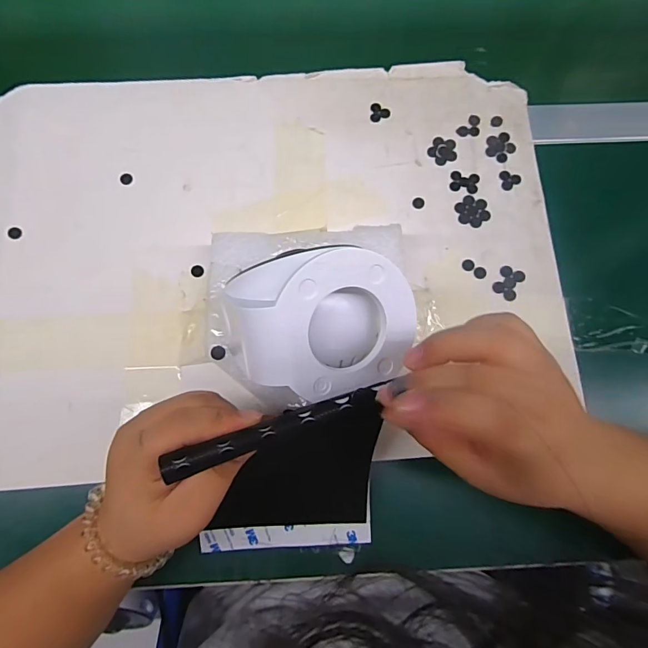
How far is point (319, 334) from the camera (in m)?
0.217
